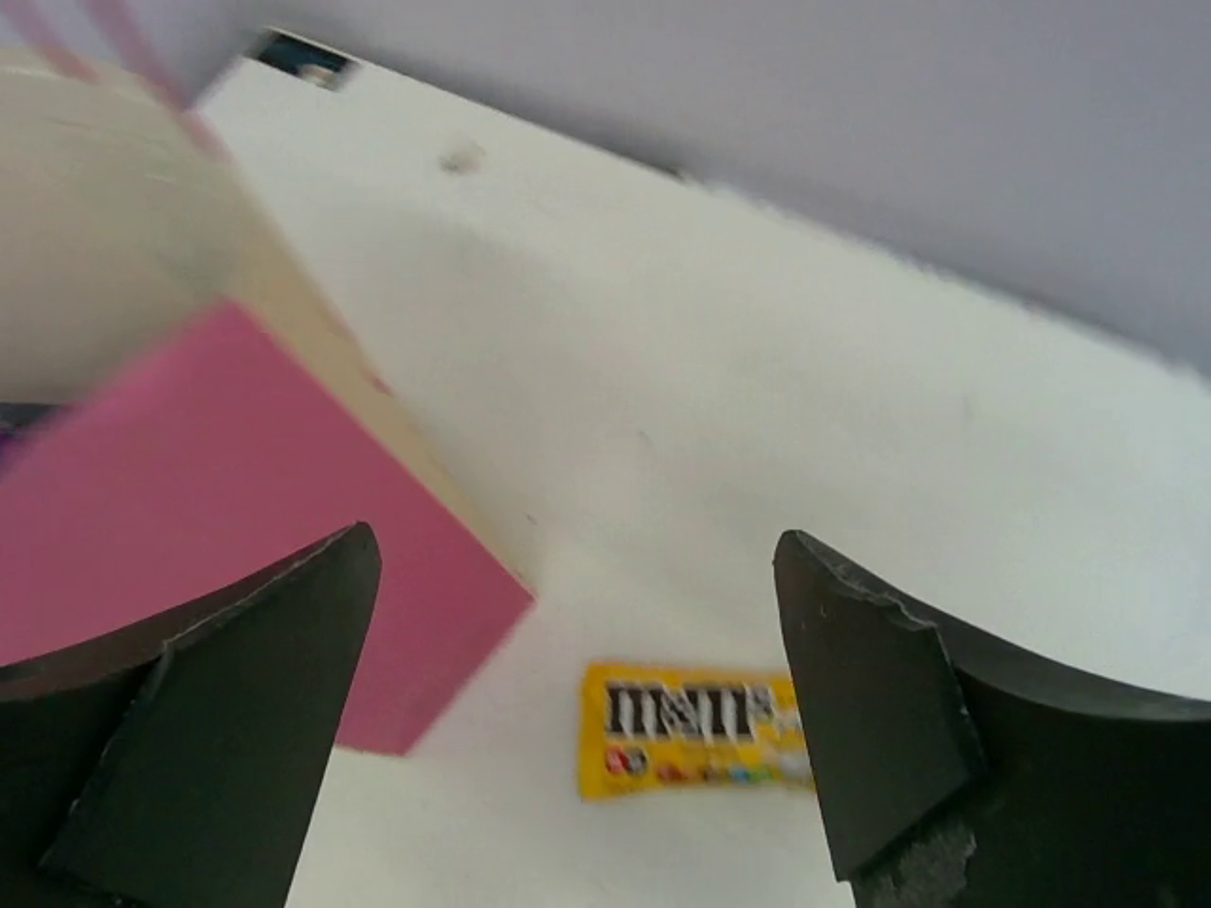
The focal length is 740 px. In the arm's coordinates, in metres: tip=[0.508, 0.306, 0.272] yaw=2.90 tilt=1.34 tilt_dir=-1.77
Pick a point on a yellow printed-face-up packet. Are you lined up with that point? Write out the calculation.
Yellow printed-face-up packet: pixel (663, 727)
Spot straight below the gripper: (688, 706)
Offset right in the picture ≈ -0.013 m
Offset up in the picture ≈ -0.009 m
Picture right, in the arm's axes = (cos(yaw), sin(yaw)) = (cos(2.90), sin(2.90)) = (-0.971, 0.239)
Picture up, in the arm's axes = (-sin(yaw), cos(yaw)) = (-0.239, -0.971)
Move = offset right × picture right + offset up × picture up = -0.013 × (-0.971, 0.239) + (-0.009) × (-0.239, -0.971) = (0.015, 0.006) m
Target = tip + move = (0.508, 0.306) + (0.015, 0.006) = (0.523, 0.312) m
Length of the move = √(0.015² + 0.006²) = 0.016 m
Lined up (within 0.02 m)? 0.016 < 0.02, so yes
